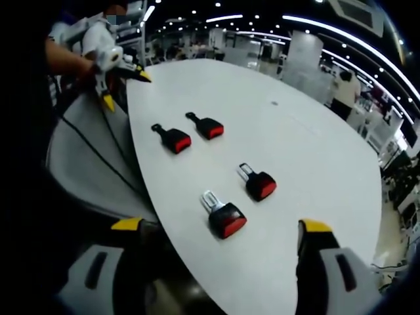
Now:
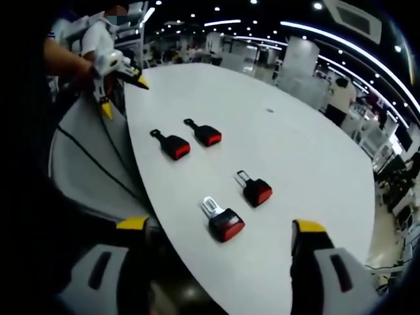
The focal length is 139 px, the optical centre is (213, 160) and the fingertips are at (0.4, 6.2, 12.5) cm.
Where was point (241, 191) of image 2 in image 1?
[243, 184]
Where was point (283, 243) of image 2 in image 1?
[287, 241]
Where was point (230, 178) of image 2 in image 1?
[232, 171]
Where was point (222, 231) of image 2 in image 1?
[223, 227]
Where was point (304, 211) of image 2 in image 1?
[309, 207]
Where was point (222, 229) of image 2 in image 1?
[223, 225]
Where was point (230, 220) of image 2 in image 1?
[230, 215]
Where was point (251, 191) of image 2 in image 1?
[253, 184]
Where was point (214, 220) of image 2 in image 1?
[214, 215]
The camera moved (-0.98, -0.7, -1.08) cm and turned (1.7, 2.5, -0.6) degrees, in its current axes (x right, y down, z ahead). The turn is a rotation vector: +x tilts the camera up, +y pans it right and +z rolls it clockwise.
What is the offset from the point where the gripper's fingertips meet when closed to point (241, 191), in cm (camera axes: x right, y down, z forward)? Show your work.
In image 1: (243, 184)
Lens distortion: small
With the camera's turn undone = (243, 184) rotated by (-1.7, -2.5, 0.6) degrees = (237, 188)
Disparity in x = 237 - 241 = -4 px, too small to triangulate
Depth by eye ≈ 28.6 cm
Right of the camera = (x - centre x) * depth / focal length = (241 - 213) * 28.6 / 139 = 5.8 cm
Down from the camera = (y - centre y) * depth / focal length = (191 - 160) * 28.6 / 139 = 6.4 cm
Offset = (right, down, depth) - fingertips = (5.8, 6.4, 28.6) - (0.4, 6.2, 12.5) = (5.4, 0.2, 16.1) cm
Between the fingers? no
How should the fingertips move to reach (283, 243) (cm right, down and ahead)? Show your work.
In image 1: (287, 241)
Lens distortion: too large to triangulate
Depth by eye ≈ 20.7 cm
Right of the camera ≈ 13.3 cm
Down from the camera ≈ 15.9 cm
Offset = (right, down, depth) - fingertips = (13.3, 15.9, 20.7) - (0.4, 6.2, 12.5) = (12.9, 9.7, 8.2) cm
Between the fingers? no
